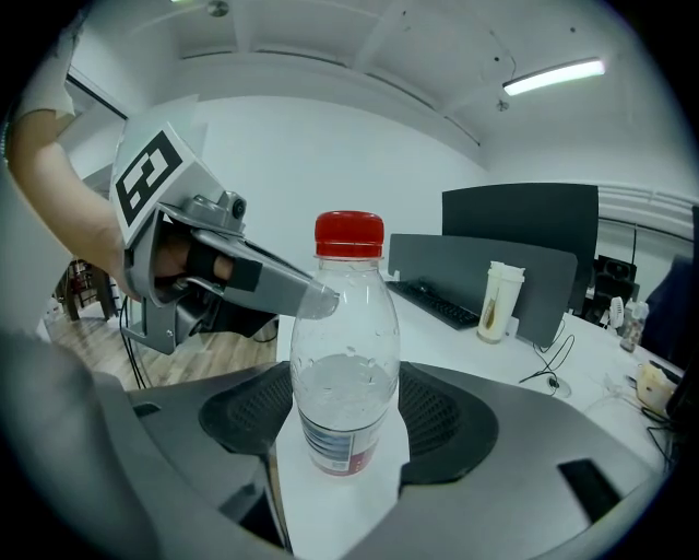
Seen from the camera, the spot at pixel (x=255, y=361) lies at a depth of 1.165 meters.
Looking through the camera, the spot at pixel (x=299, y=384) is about 0.077 meters away.
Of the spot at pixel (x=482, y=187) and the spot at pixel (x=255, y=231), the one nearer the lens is the spot at pixel (x=482, y=187).
